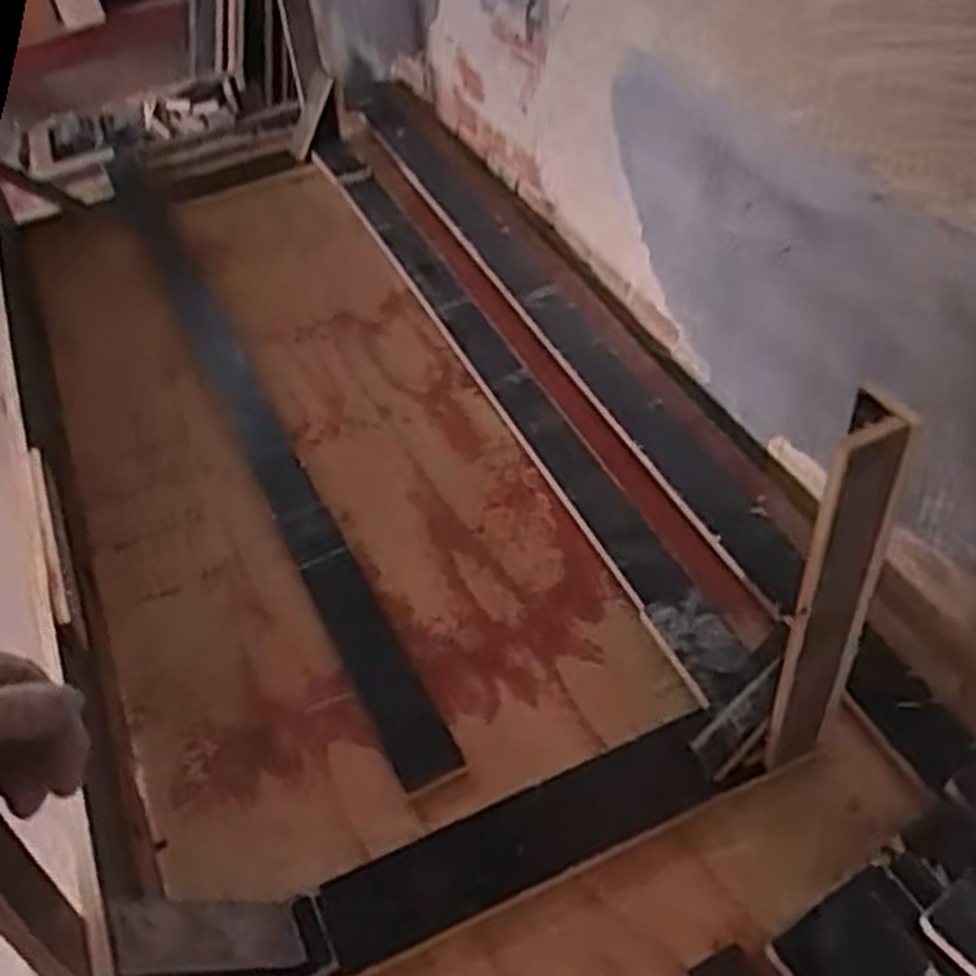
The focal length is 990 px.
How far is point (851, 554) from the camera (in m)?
0.695
